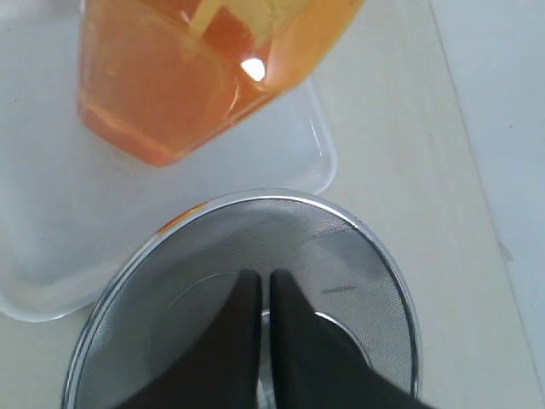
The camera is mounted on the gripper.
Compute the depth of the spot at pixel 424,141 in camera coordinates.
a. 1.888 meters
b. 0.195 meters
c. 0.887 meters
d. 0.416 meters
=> d
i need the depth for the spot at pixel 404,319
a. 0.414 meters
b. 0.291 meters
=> b
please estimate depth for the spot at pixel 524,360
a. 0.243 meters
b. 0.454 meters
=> b
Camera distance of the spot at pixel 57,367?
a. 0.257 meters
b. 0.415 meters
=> a
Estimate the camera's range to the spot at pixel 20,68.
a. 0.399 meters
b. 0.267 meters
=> b
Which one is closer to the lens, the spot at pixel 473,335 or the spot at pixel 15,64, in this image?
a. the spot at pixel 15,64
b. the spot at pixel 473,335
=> a
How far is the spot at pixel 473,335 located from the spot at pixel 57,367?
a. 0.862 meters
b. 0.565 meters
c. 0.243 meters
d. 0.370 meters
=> d
